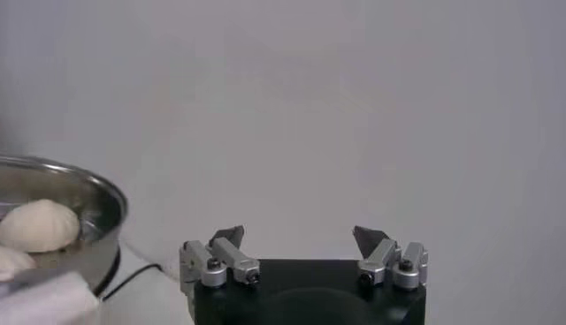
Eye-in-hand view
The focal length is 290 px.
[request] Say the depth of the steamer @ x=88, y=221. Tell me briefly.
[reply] About 0.396 m from the camera.
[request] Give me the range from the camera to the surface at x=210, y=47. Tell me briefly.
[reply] Depth: 0.485 m.
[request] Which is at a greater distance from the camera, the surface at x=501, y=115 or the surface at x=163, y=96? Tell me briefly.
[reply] The surface at x=163, y=96 is the more distant one.
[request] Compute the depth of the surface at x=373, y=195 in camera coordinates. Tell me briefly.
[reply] The camera is 0.404 m from the surface at x=373, y=195.
